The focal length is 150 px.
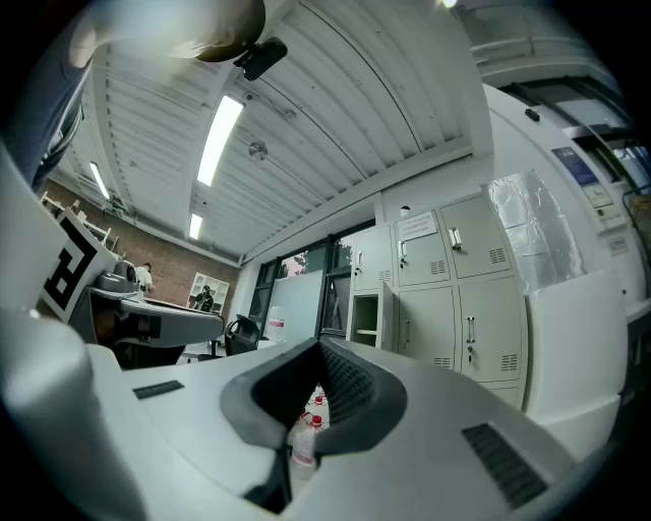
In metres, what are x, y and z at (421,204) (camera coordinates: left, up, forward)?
(-0.948, 0.561, 1.290)

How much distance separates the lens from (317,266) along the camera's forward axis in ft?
8.467

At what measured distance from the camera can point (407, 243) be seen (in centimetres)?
82.2

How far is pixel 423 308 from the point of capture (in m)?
0.641

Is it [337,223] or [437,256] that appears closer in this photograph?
[437,256]

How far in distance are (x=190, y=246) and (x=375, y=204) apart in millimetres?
4749

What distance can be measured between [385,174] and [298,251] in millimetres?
2182

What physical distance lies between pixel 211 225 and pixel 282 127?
2909 millimetres

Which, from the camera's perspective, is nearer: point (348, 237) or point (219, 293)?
point (348, 237)

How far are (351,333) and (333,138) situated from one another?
181.1 centimetres

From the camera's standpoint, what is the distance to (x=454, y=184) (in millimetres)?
1086

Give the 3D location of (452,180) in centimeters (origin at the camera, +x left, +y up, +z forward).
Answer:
(-122.4, 77.6, 111.1)

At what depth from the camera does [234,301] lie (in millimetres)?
4092

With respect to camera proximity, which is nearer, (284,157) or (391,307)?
(391,307)

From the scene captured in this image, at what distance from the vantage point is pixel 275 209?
2.533 metres

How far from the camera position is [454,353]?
1.545 feet

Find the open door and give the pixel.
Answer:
(387, 316)

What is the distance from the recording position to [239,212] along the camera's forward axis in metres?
2.650
